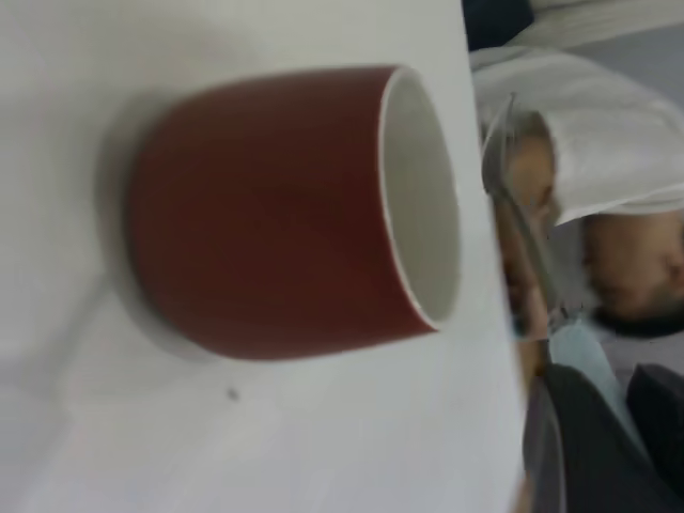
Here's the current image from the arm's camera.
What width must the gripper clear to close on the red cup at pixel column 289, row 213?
11.0 cm.
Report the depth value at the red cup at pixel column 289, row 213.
17.1 cm.
